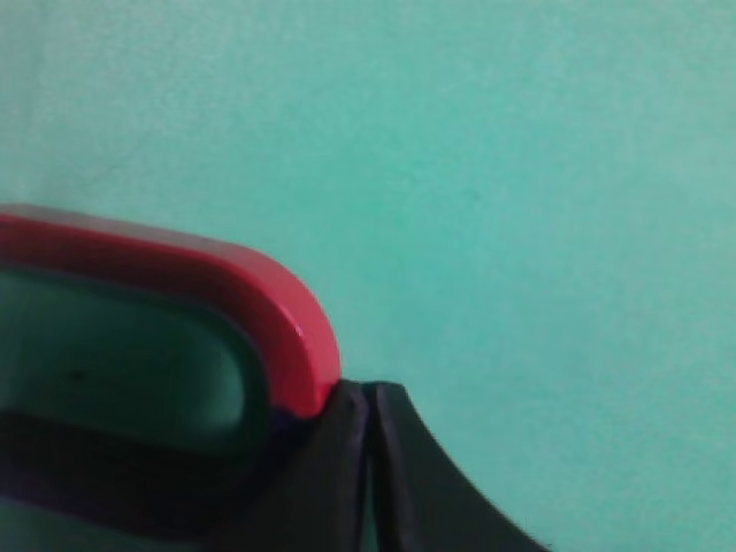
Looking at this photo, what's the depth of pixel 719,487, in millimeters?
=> Seen from the camera, pixel 719,487 lies at a depth of 112 millimeters.
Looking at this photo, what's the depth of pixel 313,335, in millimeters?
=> Seen from the camera, pixel 313,335 lies at a depth of 113 millimeters.
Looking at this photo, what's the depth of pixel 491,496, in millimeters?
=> Seen from the camera, pixel 491,496 lies at a depth of 120 millimeters.
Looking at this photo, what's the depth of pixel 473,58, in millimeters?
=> Seen from the camera, pixel 473,58 lies at a depth of 109 millimeters.
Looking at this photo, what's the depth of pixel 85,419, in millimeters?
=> Seen from the camera, pixel 85,419 lies at a depth of 134 millimeters.
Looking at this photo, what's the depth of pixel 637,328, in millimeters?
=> Seen from the camera, pixel 637,328 lies at a depth of 110 millimeters.
